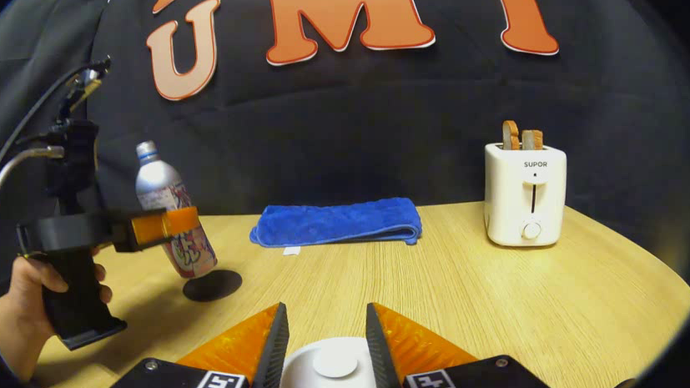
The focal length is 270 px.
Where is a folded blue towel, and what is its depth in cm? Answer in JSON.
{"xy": [338, 222], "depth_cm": 52.5}
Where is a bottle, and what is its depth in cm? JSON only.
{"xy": [163, 191], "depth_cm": 26.2}
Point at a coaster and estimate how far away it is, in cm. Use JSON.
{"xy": [213, 285], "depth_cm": 37.0}
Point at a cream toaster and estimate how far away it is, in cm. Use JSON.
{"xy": [526, 195], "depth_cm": 29.4}
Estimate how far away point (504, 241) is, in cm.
33.6
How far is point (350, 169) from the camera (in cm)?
59.1
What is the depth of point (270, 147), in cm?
61.5
